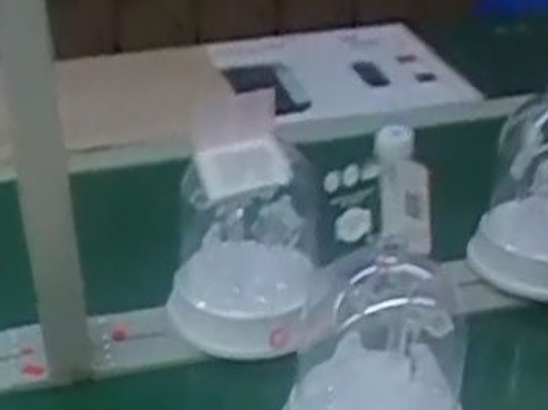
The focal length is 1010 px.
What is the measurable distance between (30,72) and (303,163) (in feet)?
0.86

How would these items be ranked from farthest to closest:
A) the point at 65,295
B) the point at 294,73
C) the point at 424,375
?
the point at 294,73 → the point at 65,295 → the point at 424,375

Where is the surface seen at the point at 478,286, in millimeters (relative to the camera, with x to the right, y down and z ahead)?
(198, 79, 991)

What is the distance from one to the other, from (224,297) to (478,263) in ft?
0.84

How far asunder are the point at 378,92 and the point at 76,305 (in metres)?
0.90

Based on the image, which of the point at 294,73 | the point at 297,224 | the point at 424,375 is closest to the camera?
the point at 424,375

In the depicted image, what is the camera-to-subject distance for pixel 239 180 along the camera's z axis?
876mm

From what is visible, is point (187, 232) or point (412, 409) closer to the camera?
point (412, 409)

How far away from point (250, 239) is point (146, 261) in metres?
0.11

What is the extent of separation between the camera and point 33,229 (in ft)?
2.76

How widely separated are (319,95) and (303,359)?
2.978ft

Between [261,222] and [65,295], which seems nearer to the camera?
[65,295]

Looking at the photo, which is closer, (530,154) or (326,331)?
(326,331)

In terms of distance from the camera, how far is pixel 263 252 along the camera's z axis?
996 millimetres

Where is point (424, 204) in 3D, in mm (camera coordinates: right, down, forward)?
(122, 0, 831)

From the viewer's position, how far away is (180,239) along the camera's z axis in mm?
941

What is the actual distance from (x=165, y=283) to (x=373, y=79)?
2.479 feet

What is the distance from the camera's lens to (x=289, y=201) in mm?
961

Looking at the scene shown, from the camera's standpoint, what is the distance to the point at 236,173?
0.88 metres

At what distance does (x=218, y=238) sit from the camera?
0.95m

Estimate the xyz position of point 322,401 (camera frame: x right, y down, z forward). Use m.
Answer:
(0.039, 0.160, 0.822)

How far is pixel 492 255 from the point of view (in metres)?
0.99

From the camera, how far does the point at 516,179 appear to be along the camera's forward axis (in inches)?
42.24
